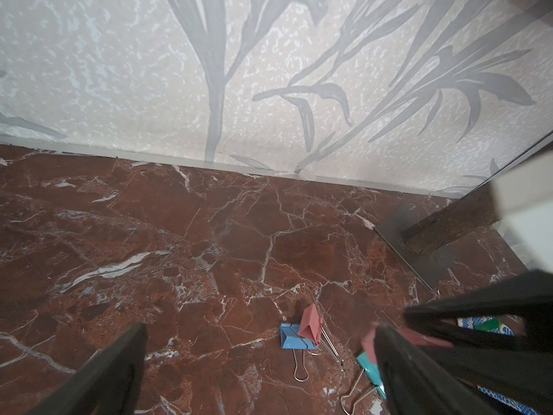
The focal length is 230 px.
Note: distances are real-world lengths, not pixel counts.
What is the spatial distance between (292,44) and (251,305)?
1.185ft

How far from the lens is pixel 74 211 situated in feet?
0.995

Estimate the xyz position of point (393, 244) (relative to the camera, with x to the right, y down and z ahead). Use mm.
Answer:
(235, 69, 493)

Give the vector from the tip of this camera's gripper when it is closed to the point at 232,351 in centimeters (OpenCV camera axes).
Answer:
(-4.6, 11.4, 18.5)

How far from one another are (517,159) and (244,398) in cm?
87.8

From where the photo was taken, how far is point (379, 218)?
1.747 ft

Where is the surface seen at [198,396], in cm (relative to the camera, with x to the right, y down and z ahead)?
(-8.5, 18.9, 24.4)

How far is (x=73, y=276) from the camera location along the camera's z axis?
0.261m

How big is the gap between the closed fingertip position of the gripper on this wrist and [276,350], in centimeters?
23.7

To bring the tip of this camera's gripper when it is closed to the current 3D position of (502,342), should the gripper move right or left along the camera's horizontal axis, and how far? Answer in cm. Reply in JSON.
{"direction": "right", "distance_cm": 14.7}

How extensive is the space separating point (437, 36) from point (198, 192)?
457mm

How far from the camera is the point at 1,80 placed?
290 mm

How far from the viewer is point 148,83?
0.341 metres

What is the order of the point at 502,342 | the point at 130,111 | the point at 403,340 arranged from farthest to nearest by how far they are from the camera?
1. the point at 130,111
2. the point at 502,342
3. the point at 403,340

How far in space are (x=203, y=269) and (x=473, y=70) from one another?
22.68 inches

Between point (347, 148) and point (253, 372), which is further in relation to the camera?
point (347, 148)

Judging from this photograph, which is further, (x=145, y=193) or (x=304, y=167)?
(x=304, y=167)

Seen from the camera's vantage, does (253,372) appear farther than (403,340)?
Yes

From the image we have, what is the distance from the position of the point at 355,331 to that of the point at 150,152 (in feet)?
1.488

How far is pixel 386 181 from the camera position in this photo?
65.0 cm

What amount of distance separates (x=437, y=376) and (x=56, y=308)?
1.115 feet

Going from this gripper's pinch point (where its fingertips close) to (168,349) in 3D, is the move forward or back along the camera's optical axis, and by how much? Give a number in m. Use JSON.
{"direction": "forward", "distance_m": 0.161}

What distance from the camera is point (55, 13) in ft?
0.847

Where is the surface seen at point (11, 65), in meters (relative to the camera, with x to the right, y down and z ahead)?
(-0.355, -0.178, 0.282)

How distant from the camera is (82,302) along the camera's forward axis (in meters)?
0.250

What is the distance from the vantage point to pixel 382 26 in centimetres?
36.2

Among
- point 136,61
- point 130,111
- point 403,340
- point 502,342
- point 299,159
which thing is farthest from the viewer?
point 299,159
